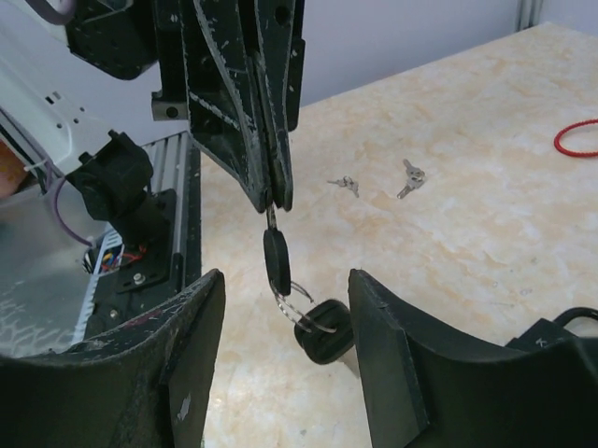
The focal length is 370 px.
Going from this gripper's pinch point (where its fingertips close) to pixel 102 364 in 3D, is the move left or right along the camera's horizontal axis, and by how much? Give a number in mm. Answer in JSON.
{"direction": "left", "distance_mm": 26}

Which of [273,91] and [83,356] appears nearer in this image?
[83,356]

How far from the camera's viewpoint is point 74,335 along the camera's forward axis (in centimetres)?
42.8

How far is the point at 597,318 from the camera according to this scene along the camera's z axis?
11.34 inches

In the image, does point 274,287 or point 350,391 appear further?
point 350,391

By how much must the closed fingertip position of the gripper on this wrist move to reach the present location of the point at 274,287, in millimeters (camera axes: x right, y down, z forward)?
(-6, 5, 1)

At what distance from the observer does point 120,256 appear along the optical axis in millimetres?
510

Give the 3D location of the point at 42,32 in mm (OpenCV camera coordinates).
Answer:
(-430, -328, 608)

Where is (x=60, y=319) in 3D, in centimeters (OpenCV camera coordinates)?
(-29.9, 11.6, 45.4)

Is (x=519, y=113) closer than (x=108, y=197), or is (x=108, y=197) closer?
(x=108, y=197)

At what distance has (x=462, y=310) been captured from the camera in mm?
332

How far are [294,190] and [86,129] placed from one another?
266mm

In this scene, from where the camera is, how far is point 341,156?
1.815 ft

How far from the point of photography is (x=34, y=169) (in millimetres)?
712

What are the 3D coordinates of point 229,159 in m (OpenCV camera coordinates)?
(-0.033, -0.032, 0.173)

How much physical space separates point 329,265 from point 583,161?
0.32 m

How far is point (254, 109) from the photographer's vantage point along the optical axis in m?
0.14

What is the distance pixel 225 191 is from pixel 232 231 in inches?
3.83

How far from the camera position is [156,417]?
7.4 centimetres

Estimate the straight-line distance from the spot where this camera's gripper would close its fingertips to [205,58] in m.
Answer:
0.11

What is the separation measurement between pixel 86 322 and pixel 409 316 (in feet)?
1.49

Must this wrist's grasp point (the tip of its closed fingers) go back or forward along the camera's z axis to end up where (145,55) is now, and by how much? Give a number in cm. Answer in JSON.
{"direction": "forward", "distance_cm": 10.5}

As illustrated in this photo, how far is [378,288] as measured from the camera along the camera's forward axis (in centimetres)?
11.9

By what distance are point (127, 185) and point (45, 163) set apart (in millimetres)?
400

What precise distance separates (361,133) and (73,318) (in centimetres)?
48.2

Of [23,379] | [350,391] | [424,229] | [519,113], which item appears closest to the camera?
[23,379]

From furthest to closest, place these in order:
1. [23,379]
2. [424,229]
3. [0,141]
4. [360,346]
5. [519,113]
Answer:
[0,141]
[519,113]
[424,229]
[360,346]
[23,379]
